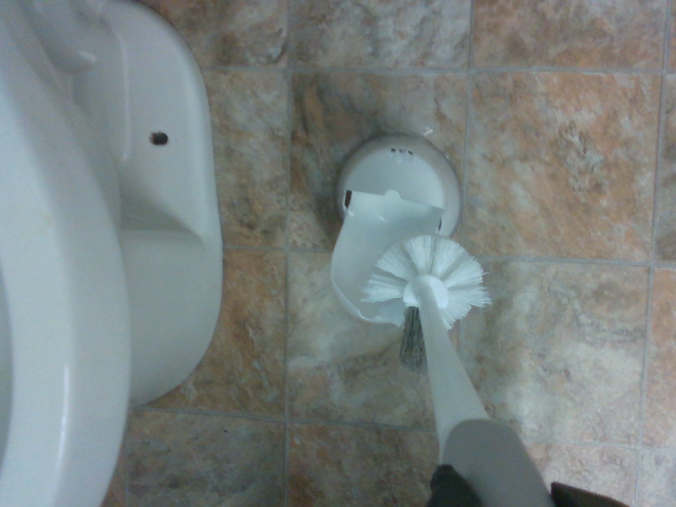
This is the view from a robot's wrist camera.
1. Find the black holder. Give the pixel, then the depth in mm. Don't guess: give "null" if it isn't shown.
null
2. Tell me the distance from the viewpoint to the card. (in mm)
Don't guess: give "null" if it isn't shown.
null
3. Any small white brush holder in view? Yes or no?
yes
